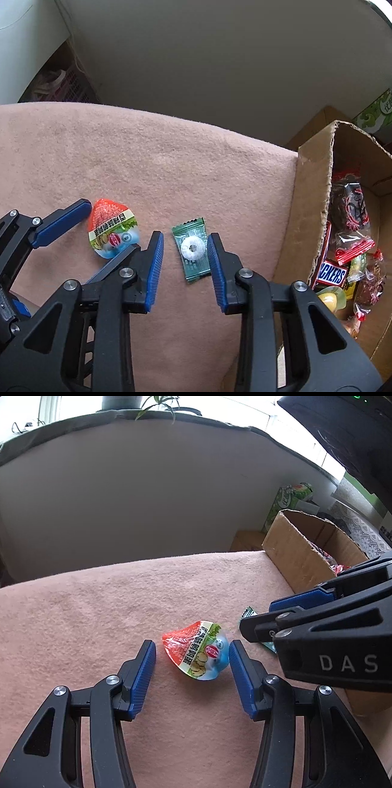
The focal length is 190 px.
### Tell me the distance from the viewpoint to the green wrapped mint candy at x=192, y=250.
The depth is 0.138 m.

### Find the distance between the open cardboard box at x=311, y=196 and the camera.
0.118 m or so.

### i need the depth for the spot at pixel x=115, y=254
0.117 m, roughly.

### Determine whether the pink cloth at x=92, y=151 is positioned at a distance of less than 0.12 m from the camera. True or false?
False.

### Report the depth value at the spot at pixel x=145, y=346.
Looks like 0.122 m.

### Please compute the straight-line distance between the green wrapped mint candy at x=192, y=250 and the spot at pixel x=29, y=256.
Looks like 0.168 m.

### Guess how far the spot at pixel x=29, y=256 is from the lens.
About 0.126 m.

